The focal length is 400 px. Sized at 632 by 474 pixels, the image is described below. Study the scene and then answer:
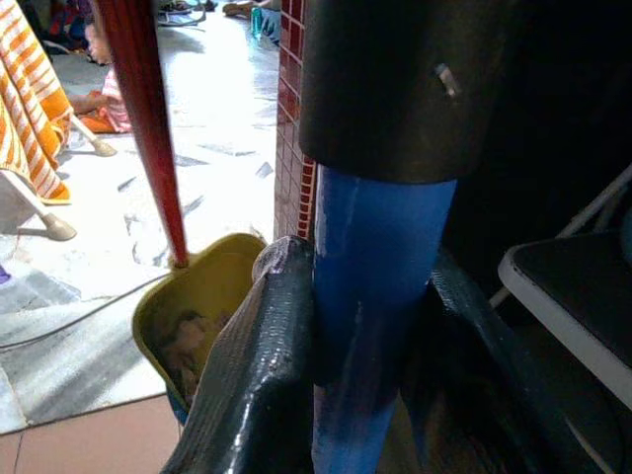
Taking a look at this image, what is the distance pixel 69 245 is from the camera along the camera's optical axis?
47.12 inches

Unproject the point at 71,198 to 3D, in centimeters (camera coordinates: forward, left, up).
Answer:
(136.8, 83.3, 11.0)

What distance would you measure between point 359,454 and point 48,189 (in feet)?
4.879

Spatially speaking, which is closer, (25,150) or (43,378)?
(43,378)

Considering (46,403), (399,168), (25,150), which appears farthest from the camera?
(25,150)

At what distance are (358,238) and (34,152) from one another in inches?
56.58

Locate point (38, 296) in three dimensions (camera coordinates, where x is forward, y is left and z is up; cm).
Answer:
(104.3, 72.3, -17.0)

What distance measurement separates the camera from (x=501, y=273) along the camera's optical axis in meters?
0.677

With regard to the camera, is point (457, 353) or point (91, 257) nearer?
point (457, 353)

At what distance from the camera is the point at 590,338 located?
1.770 feet

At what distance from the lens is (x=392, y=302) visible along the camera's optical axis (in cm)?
6.6

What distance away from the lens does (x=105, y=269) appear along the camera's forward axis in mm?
1136

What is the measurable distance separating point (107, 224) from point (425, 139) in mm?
1404

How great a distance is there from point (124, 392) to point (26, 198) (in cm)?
66.9

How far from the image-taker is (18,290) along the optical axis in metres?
1.052

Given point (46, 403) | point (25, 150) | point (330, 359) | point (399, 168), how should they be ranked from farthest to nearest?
point (25, 150) > point (46, 403) > point (330, 359) > point (399, 168)

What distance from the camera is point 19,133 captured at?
1145mm

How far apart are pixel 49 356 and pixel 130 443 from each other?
0.992 ft

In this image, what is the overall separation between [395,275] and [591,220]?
0.914 m

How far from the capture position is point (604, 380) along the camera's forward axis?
0.518 m

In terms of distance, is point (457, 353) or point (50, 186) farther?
point (50, 186)

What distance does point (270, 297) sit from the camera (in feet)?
0.221

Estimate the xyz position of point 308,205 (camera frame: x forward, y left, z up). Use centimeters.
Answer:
(70.6, 1.3, 4.5)
